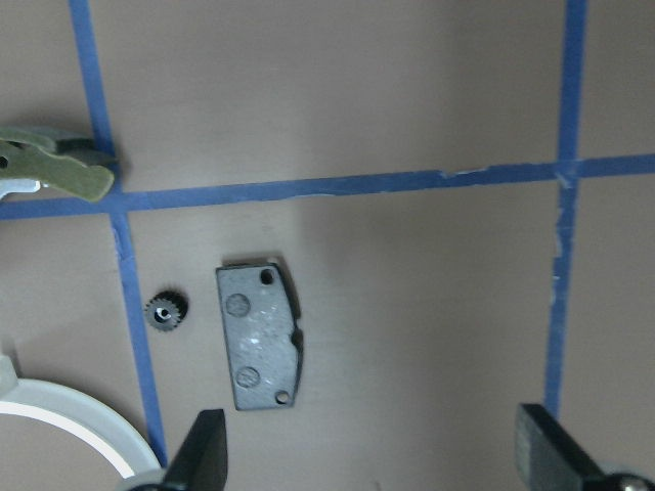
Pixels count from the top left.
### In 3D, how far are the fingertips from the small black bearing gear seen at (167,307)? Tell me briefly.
About 14.8 cm straight-line.

